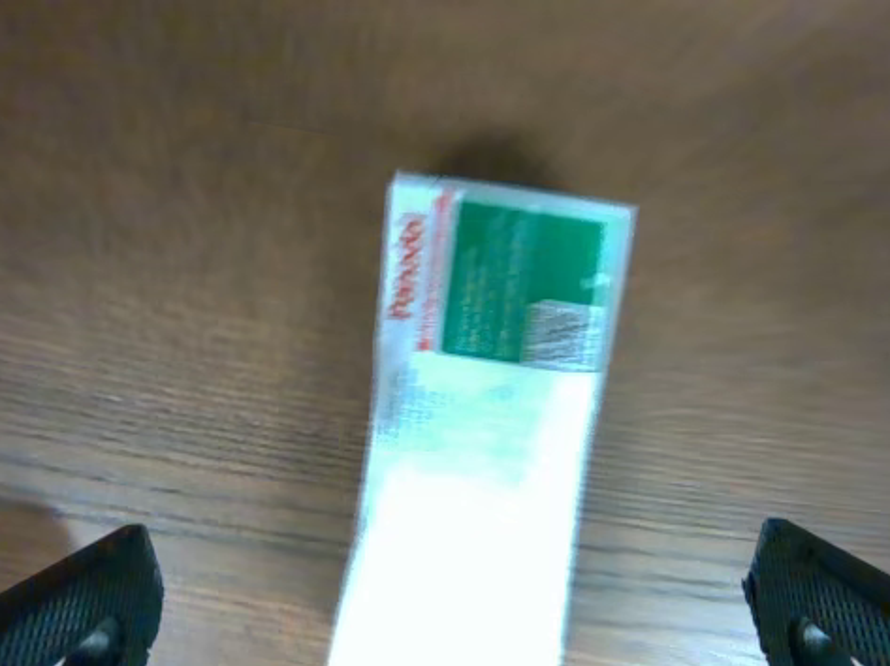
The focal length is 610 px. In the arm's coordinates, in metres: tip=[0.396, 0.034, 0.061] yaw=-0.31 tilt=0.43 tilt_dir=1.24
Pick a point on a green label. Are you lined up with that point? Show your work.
Green label: at (527, 298)
Spot straight below the gripper: (453, 488)
Error right in the image ≈ 0.015 m
Error up in the image ≈ 0.042 m
Image right, in the arm's axes = (cos(yaw), sin(yaw)) = (cos(-0.31), sin(-0.31)) = (0.952, -0.305)
Image up, in the arm's axes = (-sin(yaw), cos(yaw)) = (0.305, 0.952)
Move = error right × image right + error up × image up = 0.015 × (0.952, -0.305) + 0.042 × (0.305, 0.952) = (0.027, 0.035) m
Goal = tip + move = (0.396, 0.034) + (0.027, 0.035) = (0.423, 0.069) m
Distance to move = √(0.027² + 0.035²) = 0.044 m
Lined up (within 0.02 m)? 0.044 ≥ 0.02, so no
